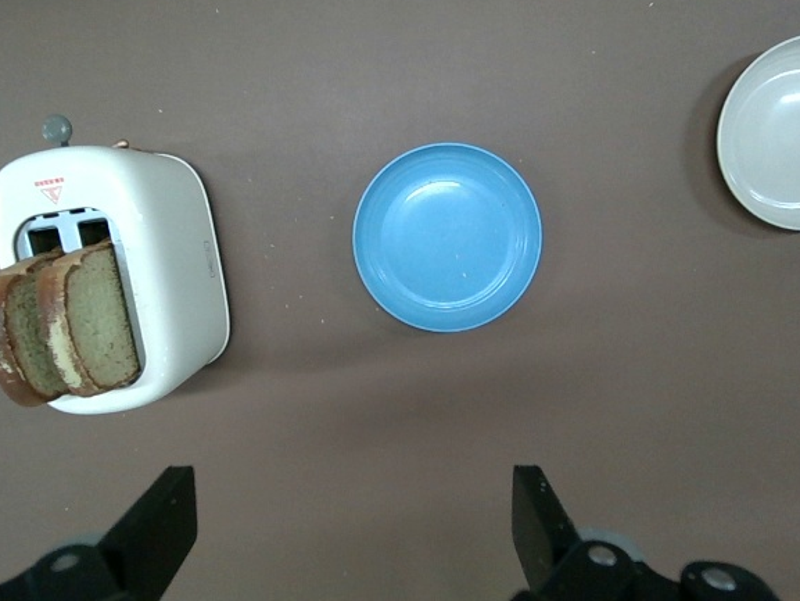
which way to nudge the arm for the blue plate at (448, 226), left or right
Right
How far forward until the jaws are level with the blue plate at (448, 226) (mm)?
421 mm
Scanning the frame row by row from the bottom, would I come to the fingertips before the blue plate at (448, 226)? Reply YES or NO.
YES
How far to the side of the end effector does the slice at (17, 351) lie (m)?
0.249 m left
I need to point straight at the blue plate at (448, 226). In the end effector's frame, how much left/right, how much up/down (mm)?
72 mm right, then 76 mm up
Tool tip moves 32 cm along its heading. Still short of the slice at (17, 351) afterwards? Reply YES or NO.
NO
